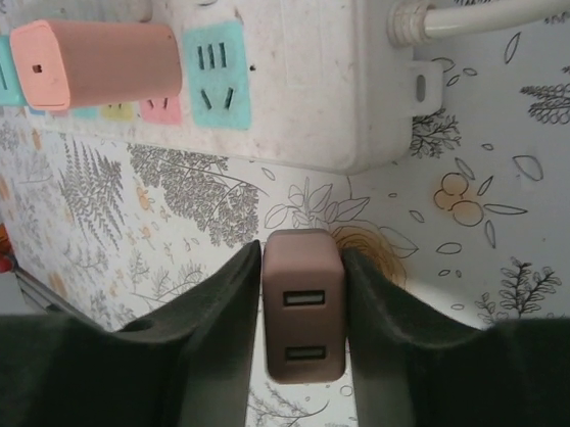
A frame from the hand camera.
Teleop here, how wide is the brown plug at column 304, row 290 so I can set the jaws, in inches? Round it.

1

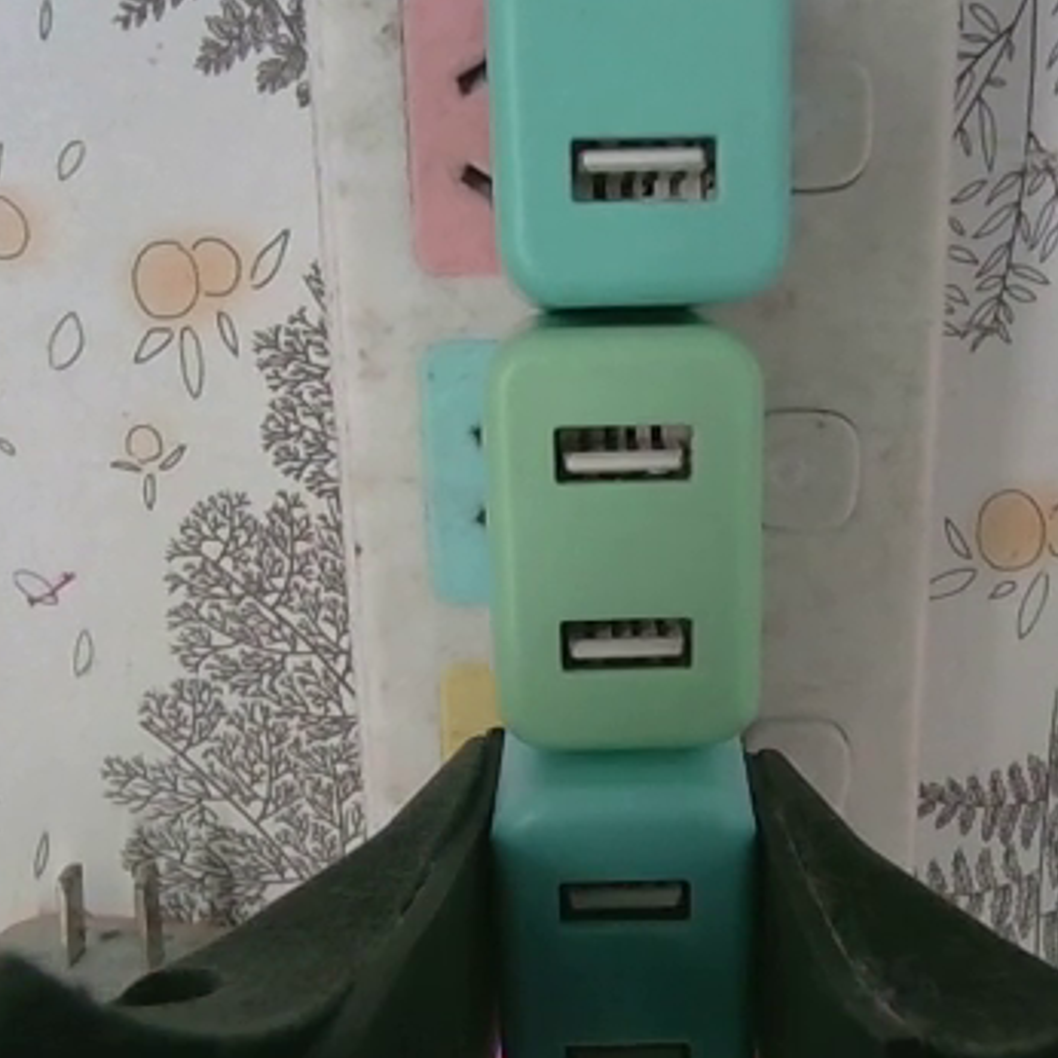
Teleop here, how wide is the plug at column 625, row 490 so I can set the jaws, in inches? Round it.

1

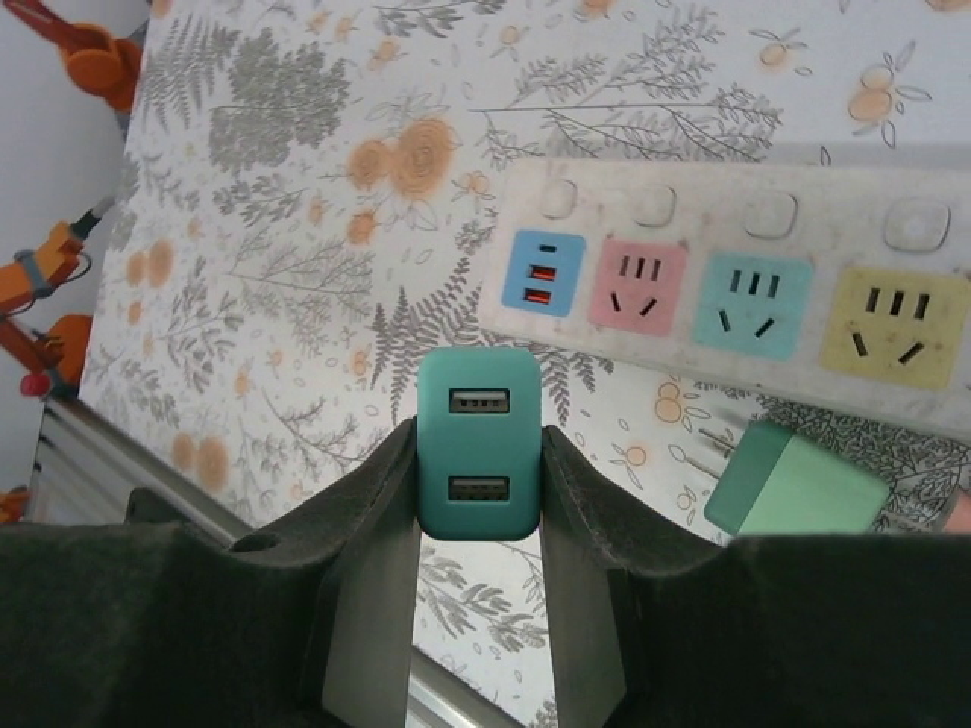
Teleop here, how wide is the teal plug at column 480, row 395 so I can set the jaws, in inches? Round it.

1

